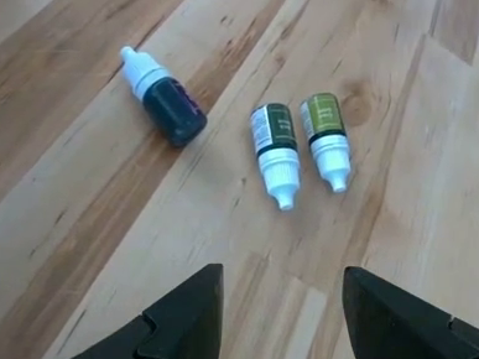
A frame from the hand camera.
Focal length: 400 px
Operator: Tell me the width of the bottle located at (172, 109) in the real world.
Robot: roughly 1.7 cm
